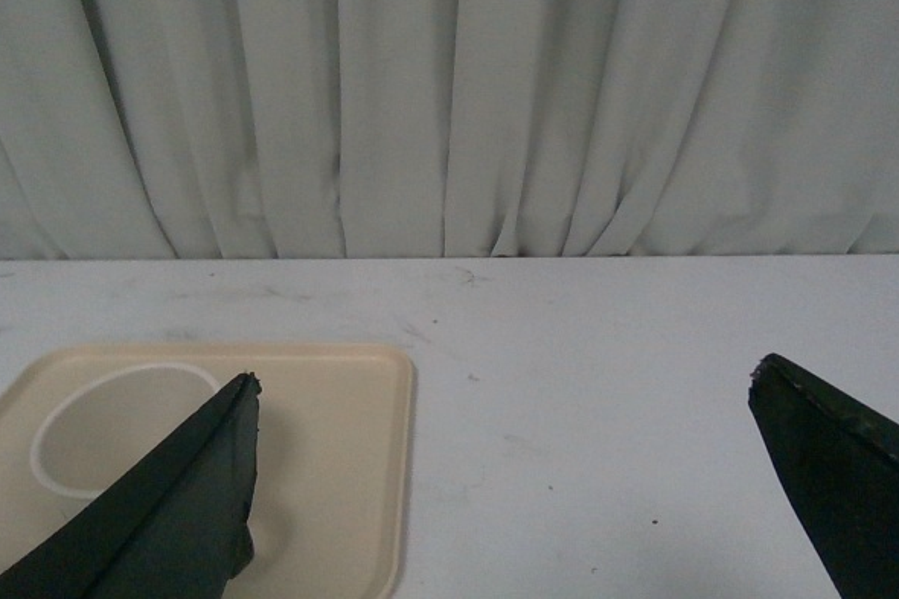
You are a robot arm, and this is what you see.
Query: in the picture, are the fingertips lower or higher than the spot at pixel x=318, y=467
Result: Higher
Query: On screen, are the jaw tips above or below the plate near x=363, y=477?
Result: Above
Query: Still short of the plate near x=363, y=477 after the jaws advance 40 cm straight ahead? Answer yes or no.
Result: No
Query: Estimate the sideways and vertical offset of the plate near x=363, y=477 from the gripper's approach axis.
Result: Left 5.4 cm, down 26.5 cm
